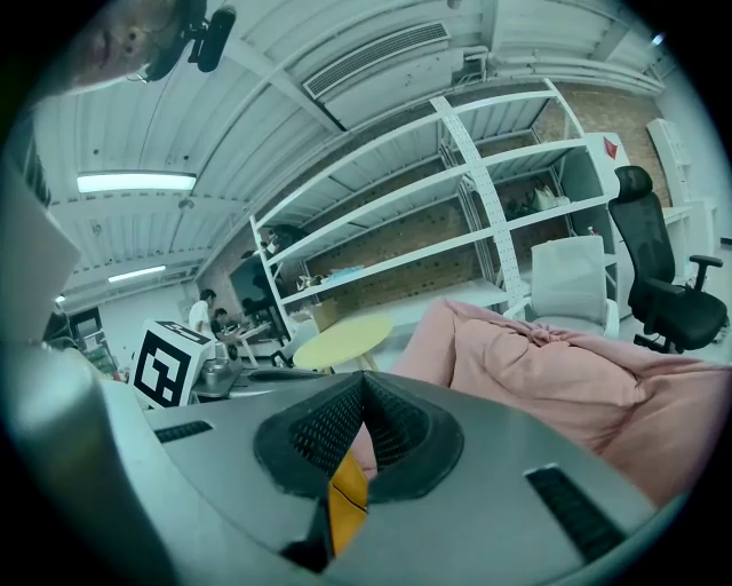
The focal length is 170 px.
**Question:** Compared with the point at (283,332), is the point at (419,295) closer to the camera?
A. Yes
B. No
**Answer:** A

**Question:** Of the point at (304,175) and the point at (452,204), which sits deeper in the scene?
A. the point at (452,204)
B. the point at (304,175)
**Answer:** B

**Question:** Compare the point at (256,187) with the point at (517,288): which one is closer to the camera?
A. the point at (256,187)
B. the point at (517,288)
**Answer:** B

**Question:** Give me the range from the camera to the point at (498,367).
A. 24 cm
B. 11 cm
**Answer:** A

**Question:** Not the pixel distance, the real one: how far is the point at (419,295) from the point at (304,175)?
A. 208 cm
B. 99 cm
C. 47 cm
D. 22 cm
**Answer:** A

